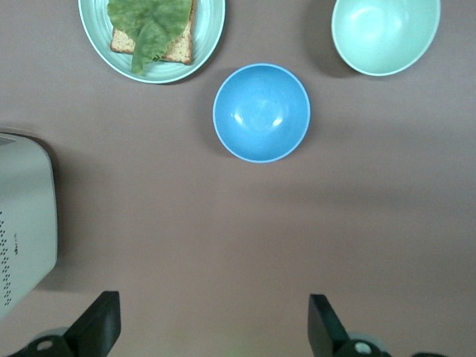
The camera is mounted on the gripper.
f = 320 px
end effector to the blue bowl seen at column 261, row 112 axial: 33.6 centimeters
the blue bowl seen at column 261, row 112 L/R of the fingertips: right
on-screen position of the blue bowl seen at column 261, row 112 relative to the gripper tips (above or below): above
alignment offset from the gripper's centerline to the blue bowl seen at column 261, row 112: 5.0 centimeters right; 15.1 centimeters up
